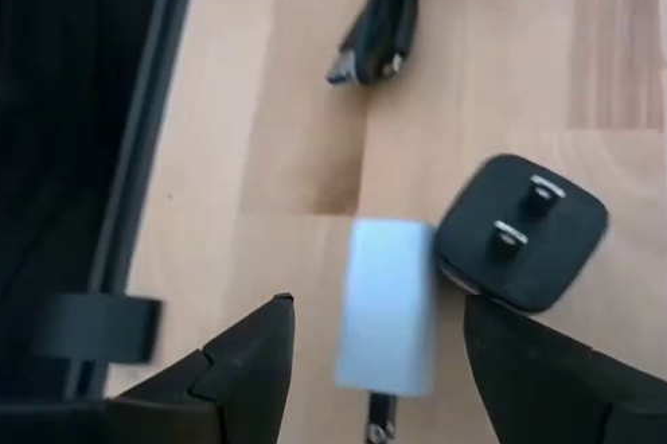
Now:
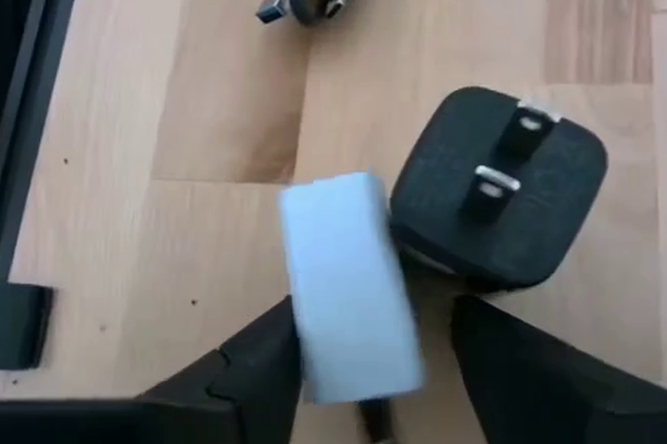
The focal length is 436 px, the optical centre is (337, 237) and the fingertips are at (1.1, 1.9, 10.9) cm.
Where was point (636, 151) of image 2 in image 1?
[651, 187]
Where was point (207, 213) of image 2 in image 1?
[285, 238]
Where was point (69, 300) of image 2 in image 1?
[174, 310]
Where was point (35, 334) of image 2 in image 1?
[149, 336]
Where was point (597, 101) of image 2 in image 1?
[615, 144]
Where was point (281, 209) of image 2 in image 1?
[347, 236]
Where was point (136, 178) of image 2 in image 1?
[226, 211]
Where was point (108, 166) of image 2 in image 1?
[203, 201]
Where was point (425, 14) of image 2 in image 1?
[465, 72]
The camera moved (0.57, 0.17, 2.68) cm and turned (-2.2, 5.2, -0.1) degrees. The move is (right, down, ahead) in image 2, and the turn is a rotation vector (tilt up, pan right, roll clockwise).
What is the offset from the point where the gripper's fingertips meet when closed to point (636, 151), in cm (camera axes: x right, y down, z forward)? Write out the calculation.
Match in image 1: (651, 187)
Lens distortion: small
With the camera's turn undone = (651, 187) rotated by (2.2, -5.2, 0.1) degrees = (596, 174)
Disparity in x = 596 - 636 = -40 px
Pixels from centre = 596 - 337 = 259 px
Depth = (focal length * move right - pixels from centre * move ahead) / disparity = (436 * 0.57 - 259 * 2.68) / (-40) = (248.52 - 694.12) / (-40) = -445.6 / (-40) = 11.1 cm
Right of the camera = (x - centre x) * depth / focal length = (636 - 337) * 11.1 / 436 = 7.6 cm
Down from the camera = (y - centre y) * depth / focal length = (151 - 237) * 11.1 / 436 = -2.2 cm
Offset = (right, down, depth) - fingertips = (7.6, -2.2, 11.1) - (1.1, 1.9, 10.9) = (6.5, -4.1, 0.2) cm
Between the fingers? no
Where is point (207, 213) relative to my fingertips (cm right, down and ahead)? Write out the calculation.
Match in image 1: (285, 238)
Lens distortion: small
With the camera's turn undone = (285, 238) rotated by (2.2, -5.2, 0.1) degrees = (244, 221)
Disparity in x = 244 - 207 = 37 px
Pixels from centre = 244 - 337 = -93 px
Depth = (focal length * move right - pixels from centre * move ahead) / disparity = (436 * 0.57 - (-93) * 2.68) / 37 = (248.52 - (-249.24)) / 37 = 497.76 / 37 = 13.5 cm
Right of the camera = (x - centre x) * depth / focal length = (207 - 337) * 13.5 / 436 = -4.0 cm
Down from the camera = (y - centre y) * depth / focal length = (213 - 237) * 13.5 / 436 = -0.7 cm
Offset = (right, down, depth) - fingertips = (-4.0, -0.7, 13.5) - (1.1, 1.9, 10.9) = (-5.1, -2.6, 2.6) cm
Between the fingers? no
